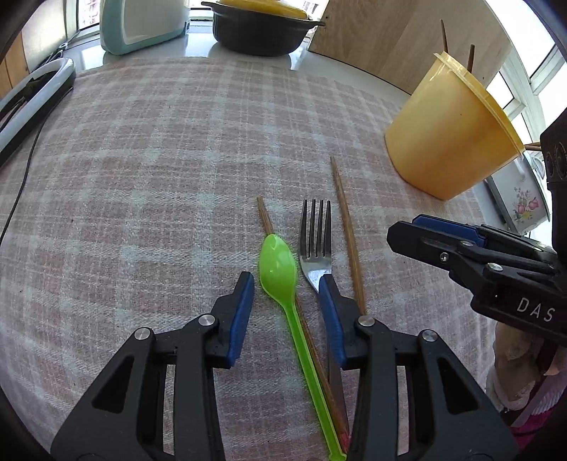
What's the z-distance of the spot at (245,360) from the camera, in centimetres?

10.5 centimetres.

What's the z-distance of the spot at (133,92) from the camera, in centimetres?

15.9 centimetres.

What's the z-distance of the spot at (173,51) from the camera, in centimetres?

21.3 centimetres.

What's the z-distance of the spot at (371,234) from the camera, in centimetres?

17.0 centimetres.

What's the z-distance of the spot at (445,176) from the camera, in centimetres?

18.8 centimetres.

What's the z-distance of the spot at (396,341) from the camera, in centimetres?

6.5 centimetres.

